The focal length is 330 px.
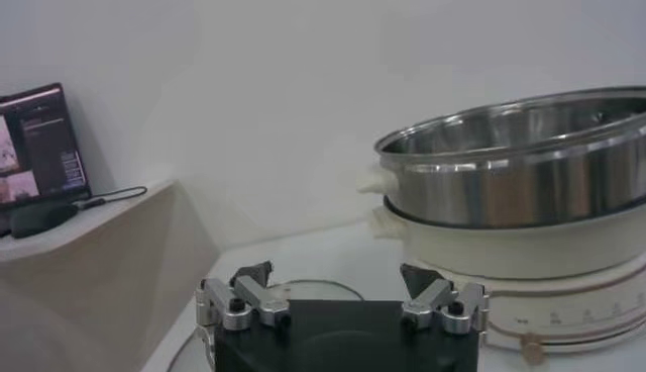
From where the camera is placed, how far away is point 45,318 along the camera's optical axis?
34.90 inches

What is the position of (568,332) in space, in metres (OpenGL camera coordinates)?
(0.234, -0.138, -0.315)

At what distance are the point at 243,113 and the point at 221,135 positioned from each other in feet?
0.243

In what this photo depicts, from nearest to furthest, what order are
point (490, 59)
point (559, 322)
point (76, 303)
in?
1. point (559, 322)
2. point (490, 59)
3. point (76, 303)

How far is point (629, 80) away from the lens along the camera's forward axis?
0.656 metres

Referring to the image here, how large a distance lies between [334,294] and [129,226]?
1.890 feet

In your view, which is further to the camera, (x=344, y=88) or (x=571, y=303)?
(x=344, y=88)

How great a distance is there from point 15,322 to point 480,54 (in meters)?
1.341

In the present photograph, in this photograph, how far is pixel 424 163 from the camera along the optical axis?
0.315 metres

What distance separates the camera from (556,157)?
0.869ft

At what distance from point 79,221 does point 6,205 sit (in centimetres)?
43.9

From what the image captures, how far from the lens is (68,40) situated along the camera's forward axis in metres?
0.735

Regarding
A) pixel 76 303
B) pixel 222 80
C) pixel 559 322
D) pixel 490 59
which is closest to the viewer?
pixel 559 322

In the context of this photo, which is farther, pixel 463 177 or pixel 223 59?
pixel 223 59

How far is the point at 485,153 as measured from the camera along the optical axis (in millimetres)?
278

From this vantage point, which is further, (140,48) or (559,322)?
(140,48)

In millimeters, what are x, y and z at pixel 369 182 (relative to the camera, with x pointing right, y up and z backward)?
(51, 5, -371)

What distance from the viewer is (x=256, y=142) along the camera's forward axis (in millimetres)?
762

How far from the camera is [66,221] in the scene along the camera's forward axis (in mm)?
545

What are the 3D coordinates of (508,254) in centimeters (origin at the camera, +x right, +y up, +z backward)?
(16.9, -6.1, -30.3)

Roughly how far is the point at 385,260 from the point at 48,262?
0.859 meters

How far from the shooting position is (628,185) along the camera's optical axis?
0.270 m

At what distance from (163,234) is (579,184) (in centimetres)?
83.3
